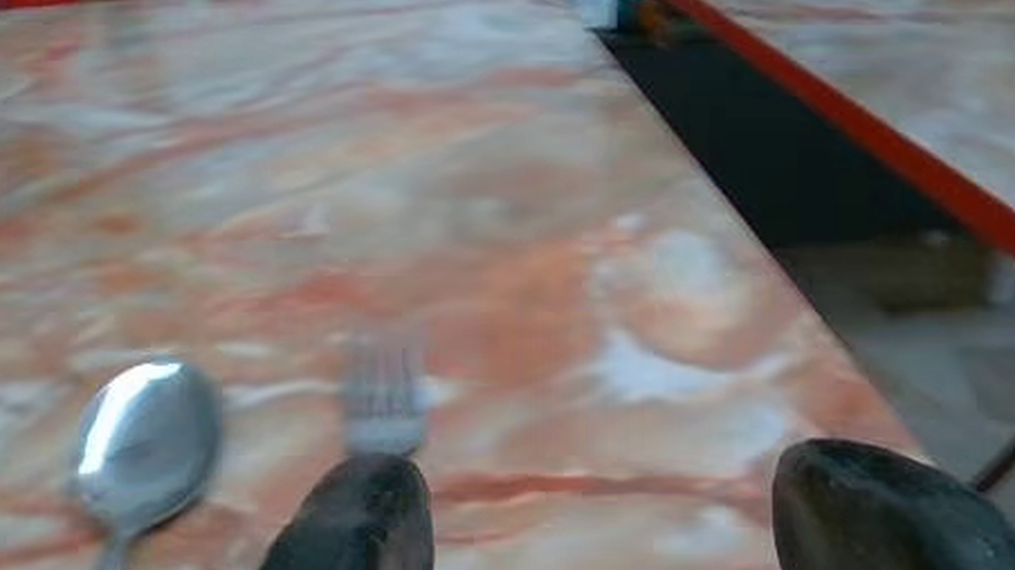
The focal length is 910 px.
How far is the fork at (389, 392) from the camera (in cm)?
29.2
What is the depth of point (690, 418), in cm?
26.6
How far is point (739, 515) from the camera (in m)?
0.232
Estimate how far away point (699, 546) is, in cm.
22.4
